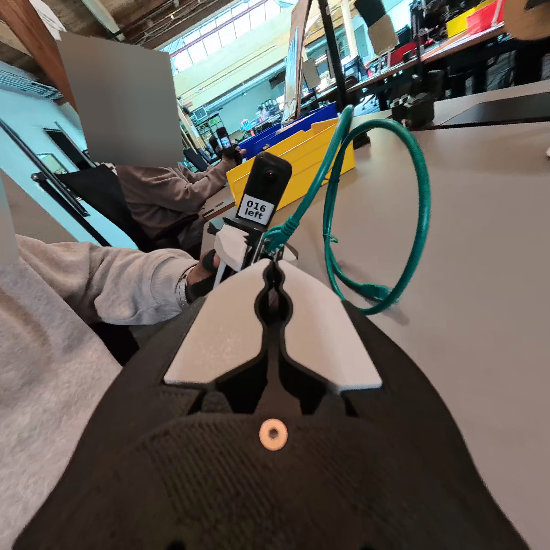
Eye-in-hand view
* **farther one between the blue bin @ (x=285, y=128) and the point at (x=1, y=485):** blue bin @ (x=285, y=128)
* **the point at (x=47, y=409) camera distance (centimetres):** 22.1
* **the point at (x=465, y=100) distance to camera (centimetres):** 54.7
